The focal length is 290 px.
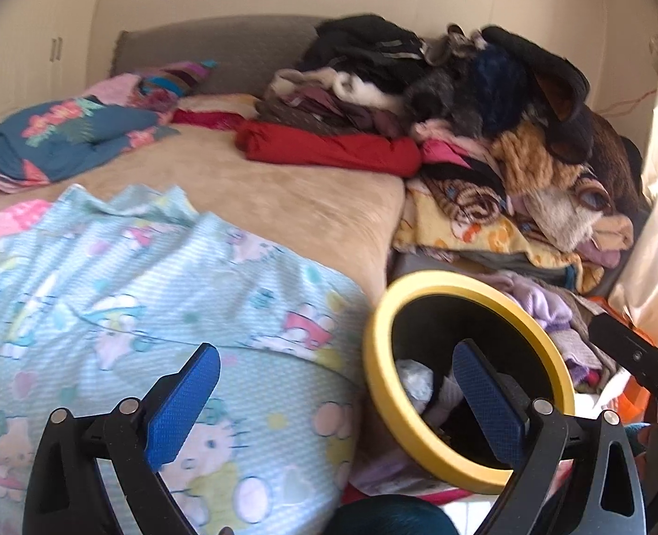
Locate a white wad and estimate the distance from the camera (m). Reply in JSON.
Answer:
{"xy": [415, 378], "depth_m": 0.351}

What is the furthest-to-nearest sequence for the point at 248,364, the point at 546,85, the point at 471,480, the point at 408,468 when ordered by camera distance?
the point at 546,85
the point at 408,468
the point at 248,364
the point at 471,480

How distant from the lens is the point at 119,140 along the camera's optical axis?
0.647 metres

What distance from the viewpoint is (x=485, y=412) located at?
0.256ft

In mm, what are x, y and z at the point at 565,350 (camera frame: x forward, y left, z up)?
(414, -475, -166)

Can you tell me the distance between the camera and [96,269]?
0.262 meters

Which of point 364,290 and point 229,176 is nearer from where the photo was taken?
point 364,290

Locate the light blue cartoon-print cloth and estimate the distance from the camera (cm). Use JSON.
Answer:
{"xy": [147, 299], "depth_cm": 26.2}

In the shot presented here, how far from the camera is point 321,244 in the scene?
0.420 meters

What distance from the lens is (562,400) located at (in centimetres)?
22.1

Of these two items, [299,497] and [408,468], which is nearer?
[299,497]

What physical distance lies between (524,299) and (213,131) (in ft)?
3.750

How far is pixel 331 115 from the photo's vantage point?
0.804m

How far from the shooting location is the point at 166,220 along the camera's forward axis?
1.251 ft

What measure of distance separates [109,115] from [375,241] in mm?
870

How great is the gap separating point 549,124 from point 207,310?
86.8 centimetres

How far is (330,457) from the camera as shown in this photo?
7.78 inches

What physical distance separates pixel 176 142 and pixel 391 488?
1058 millimetres

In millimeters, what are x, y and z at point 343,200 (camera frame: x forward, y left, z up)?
(566, -30, 133)
